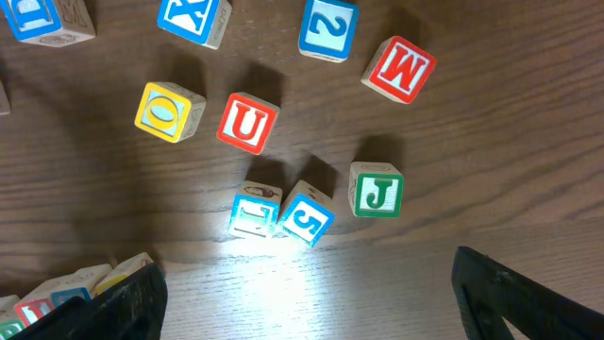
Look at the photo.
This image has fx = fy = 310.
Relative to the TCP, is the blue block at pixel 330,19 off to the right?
yes
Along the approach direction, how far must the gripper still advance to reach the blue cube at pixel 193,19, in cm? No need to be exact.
12 centimetres
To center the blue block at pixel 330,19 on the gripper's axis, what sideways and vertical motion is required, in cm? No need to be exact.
right: 2 centimetres and up: 8 centimetres
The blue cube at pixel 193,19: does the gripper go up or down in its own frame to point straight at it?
up
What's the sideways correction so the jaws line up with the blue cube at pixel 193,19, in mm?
left: 61 millimetres
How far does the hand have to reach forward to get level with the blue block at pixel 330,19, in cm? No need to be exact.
12 centimetres
